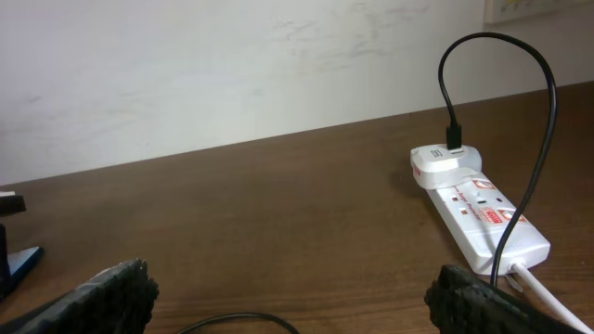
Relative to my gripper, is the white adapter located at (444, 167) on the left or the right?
right
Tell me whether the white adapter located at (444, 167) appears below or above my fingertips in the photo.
above
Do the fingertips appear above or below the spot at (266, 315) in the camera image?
above
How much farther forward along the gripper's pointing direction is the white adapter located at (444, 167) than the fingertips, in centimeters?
23.0
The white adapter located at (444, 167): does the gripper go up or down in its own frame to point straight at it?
down
